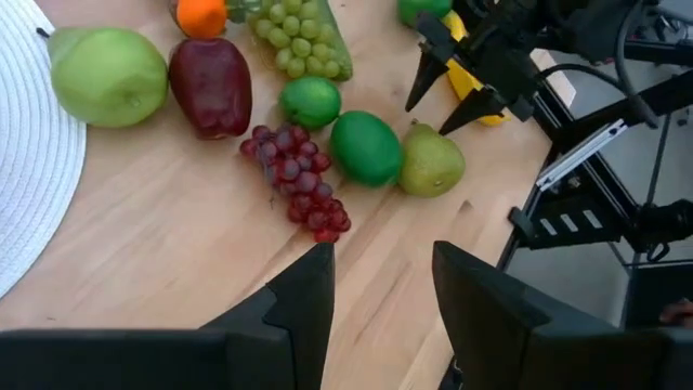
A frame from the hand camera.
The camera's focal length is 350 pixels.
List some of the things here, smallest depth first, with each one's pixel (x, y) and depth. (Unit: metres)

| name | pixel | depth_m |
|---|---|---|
| green pear | [103, 77] | 0.235 |
| white round placemat | [42, 147] | 0.256 |
| dark red apple | [209, 78] | 0.275 |
| red grape bunch | [291, 163] | 0.303 |
| green lime | [366, 150] | 0.334 |
| green lime | [313, 103] | 0.336 |
| green grape bunch | [304, 36] | 0.347 |
| green pear | [433, 165] | 0.367 |

